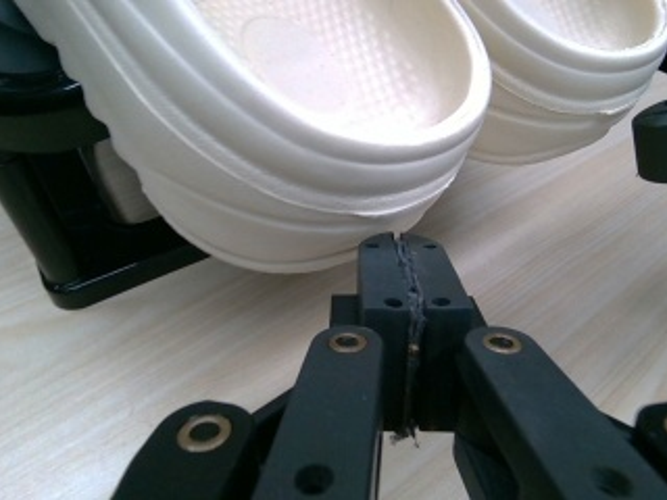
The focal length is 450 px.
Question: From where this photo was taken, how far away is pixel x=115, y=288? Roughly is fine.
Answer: 0.22 meters

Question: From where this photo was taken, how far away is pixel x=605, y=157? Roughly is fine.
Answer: 0.32 meters

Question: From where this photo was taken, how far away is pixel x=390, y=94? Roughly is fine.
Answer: 0.13 meters

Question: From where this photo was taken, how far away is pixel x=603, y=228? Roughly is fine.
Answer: 0.26 meters

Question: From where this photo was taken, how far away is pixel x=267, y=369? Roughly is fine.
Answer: 0.20 meters

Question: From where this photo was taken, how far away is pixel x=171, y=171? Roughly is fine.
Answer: 0.11 meters

